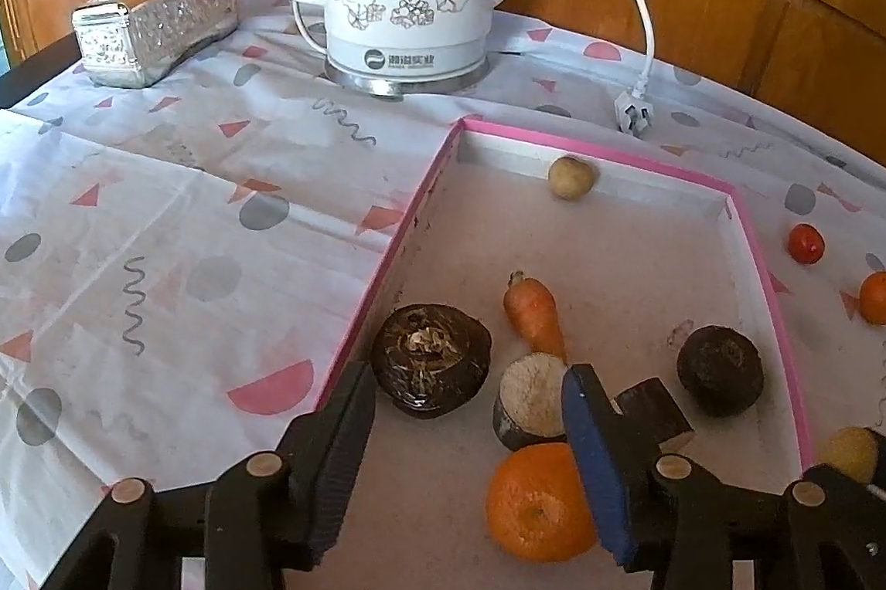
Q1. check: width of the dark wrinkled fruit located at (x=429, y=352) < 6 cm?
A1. Yes.

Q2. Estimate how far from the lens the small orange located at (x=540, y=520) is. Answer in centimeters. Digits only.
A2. 12.3

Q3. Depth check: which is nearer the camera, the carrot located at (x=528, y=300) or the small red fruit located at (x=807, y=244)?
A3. carrot

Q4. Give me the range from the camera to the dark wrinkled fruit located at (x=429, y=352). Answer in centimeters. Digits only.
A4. 16.7

